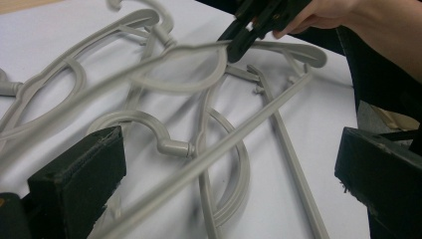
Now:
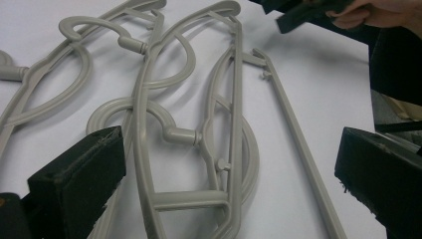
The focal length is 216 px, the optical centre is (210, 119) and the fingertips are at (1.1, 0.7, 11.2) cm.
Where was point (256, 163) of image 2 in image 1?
[246, 176]
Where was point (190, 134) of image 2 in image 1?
[183, 146]
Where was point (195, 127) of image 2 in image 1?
[188, 140]
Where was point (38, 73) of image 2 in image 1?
[32, 88]
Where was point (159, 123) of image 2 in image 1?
[154, 136]
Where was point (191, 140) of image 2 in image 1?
[184, 152]
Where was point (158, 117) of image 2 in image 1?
[153, 129]
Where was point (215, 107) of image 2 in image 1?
[209, 120]
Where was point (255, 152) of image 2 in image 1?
[246, 165]
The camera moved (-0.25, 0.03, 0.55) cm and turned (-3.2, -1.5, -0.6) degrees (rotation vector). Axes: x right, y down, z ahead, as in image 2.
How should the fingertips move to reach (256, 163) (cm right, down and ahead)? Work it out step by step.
Match in image 1: (246, 176)
Lens distortion: small
With the camera's turn undone = (246, 176) rotated by (3.2, 1.5, 0.6) degrees = (251, 164)
Disparity in x = 251 - 256 = -5 px, too small to triangulate
Depth by eye: about 17.9 cm
Right of the camera = (x - centre x) * depth / focal length = (256 - 210) * 17.9 / 216 = 3.8 cm
Down from the camera = (y - centre y) * depth / focal length = (163 - 119) * 17.9 / 216 = 3.6 cm
From the fingertips = (right, down, depth) - fingertips = (3.8, 3.6, 17.9) - (1.1, 0.7, 11.2) = (2.7, 2.9, 6.7) cm
Between the fingers? no
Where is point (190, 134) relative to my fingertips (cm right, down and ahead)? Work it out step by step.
Match in image 1: (183, 146)
Lens distortion: small
With the camera's turn undone = (183, 146) rotated by (3.2, 1.5, 0.6) degrees = (189, 134)
Disparity in x = 189 - 190 = -1 px, too small to triangulate
Depth by eye: about 17.0 cm
Right of the camera = (x - centre x) * depth / focal length = (190 - 210) * 17.0 / 216 = -1.6 cm
Down from the camera = (y - centre y) * depth / focal length = (134 - 119) * 17.0 / 216 = 1.2 cm
From the fingertips = (right, down, depth) - fingertips = (-1.6, 1.2, 17.0) - (1.1, 0.7, 11.2) = (-2.7, 0.5, 5.8) cm
Between the fingers? no
